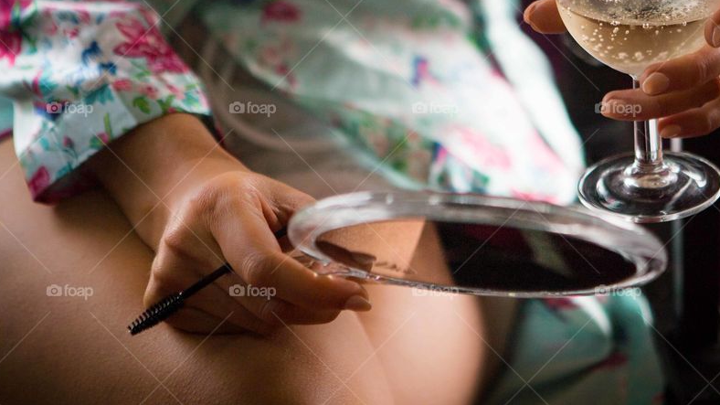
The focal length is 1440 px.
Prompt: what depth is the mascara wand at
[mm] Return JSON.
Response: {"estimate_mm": 617}

